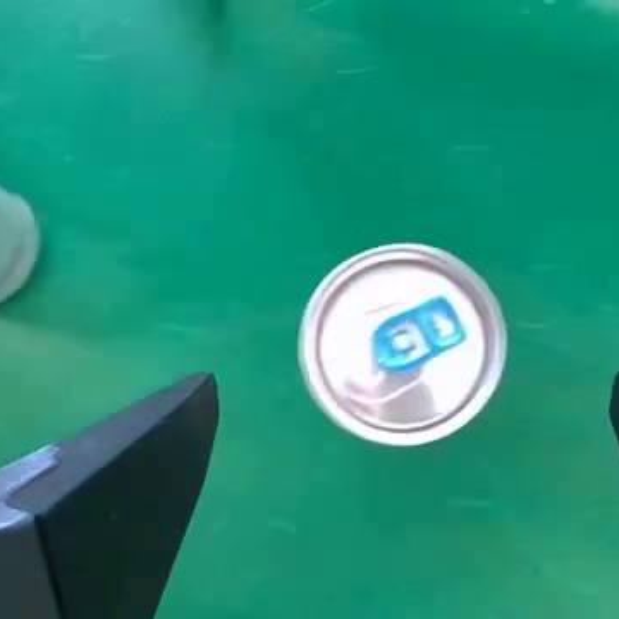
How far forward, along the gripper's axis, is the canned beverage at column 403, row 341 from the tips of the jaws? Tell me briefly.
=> 3.9 centimeters ahead.
